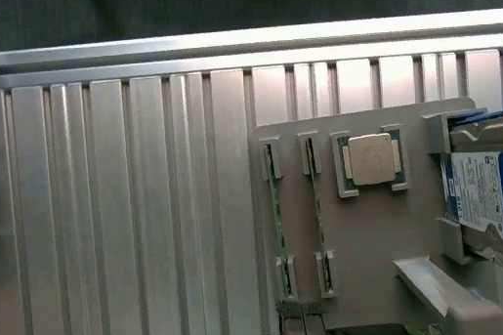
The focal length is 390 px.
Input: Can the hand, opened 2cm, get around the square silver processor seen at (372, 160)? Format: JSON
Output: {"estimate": false}
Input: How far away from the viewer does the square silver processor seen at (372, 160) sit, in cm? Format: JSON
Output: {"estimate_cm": 34.1}
